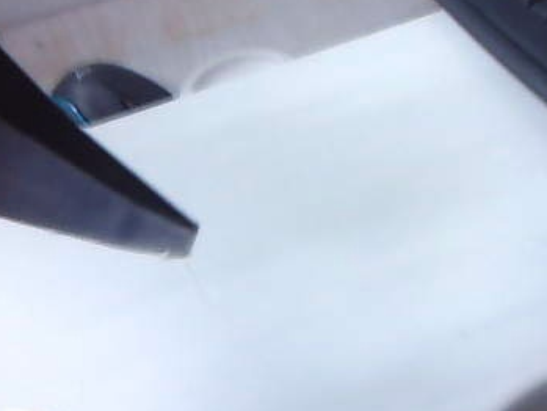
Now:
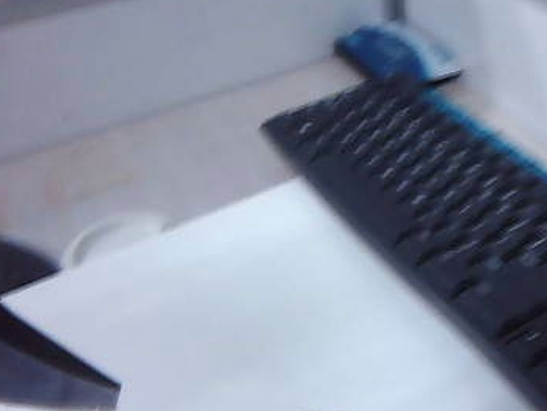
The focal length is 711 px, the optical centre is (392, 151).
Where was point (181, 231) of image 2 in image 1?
[307, 64]
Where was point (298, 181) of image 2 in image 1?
[443, 12]
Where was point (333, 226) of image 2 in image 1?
[483, 65]
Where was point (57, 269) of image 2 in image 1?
[174, 102]
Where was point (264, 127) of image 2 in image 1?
out of view
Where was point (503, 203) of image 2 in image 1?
out of view
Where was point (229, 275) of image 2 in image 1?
[361, 112]
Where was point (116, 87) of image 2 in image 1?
out of view
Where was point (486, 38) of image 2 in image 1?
out of view
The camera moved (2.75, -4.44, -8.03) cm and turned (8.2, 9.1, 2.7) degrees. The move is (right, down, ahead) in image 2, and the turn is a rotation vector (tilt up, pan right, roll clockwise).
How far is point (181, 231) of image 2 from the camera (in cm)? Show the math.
In image 1: (307, 64)
Lens distortion: small
With the camera's turn undone = (307, 64) rotated by (-8.2, -9.1, -2.7) degrees = (188, 172)
Parallax in y = 172 − 231 = -59 px
Pixels from centre = 172 − 151 = 21 px
Depth = (focal length × move down − pixels from centre × move ahead) / parallax = (711 × (-4.44) − 21 × (-8.03)) / (-59) = (-3156.84 − (-168.63)) / (-59) = -2988.21 / (-59) = 50.6 cm
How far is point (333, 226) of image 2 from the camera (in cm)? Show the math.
In image 1: (483, 65)
Lens distortion: small
With the camera's turn undone = (483, 65) rotated by (-8.2, -9.1, -2.7) degrees = (367, 166)
Parallax in y = 166 − 226 = -60 px
Pixels from centre = 166 − 151 = 15 px
Depth = (focal length × move down − pixels from centre × move ahead) / parallax = (711 × (-4.44) − 15 × (-8.03)) / (-60) = (-3156.84 − (-120.45)) / (-60) = -3036.39 / (-60) = 50.6 cm
